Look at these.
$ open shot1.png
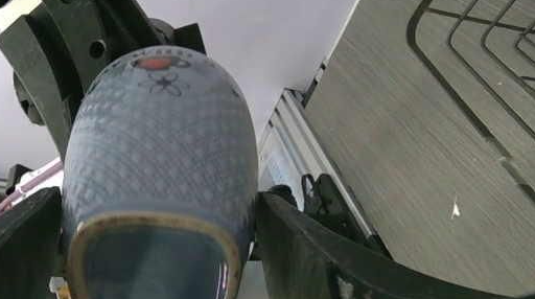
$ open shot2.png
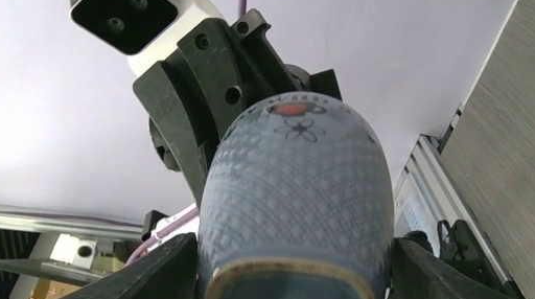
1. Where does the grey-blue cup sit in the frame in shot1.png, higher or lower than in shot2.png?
Higher
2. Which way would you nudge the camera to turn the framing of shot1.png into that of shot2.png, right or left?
Left
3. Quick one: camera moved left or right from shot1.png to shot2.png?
Left
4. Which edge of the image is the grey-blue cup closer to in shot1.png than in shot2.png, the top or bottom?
Top
